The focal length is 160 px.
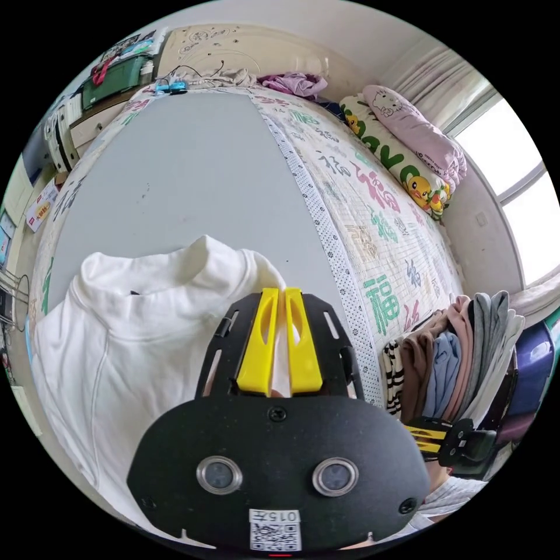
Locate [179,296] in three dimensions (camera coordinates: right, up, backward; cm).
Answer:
(-11.0, -1.2, -15.2)

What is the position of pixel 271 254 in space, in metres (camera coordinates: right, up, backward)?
(-0.017, 0.041, -0.221)

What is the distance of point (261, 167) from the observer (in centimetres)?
27.6

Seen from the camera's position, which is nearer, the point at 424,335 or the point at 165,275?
the point at 165,275

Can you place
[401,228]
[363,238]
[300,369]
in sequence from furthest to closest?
1. [401,228]
2. [363,238]
3. [300,369]

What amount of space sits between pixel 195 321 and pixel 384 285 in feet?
1.10

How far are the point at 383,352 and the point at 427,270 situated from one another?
39.4cm

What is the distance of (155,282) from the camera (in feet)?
0.50

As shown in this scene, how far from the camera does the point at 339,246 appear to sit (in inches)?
10.98

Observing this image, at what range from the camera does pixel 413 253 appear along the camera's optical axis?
16.30 inches

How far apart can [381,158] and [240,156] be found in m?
0.90

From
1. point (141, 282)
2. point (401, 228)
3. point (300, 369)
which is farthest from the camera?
point (401, 228)

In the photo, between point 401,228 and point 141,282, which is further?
point 401,228

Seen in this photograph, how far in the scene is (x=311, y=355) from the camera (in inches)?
2.83

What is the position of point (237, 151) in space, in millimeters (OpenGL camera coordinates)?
(-99, 281, -271)

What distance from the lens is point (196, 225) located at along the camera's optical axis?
194 mm

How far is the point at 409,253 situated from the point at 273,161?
0.44 meters

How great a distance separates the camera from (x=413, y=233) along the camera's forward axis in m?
0.48

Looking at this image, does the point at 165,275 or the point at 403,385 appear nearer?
the point at 165,275

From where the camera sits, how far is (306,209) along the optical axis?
27.8 cm

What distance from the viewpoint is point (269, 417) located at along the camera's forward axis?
44mm

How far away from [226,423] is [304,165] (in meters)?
0.45

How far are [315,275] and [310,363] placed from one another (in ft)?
0.59
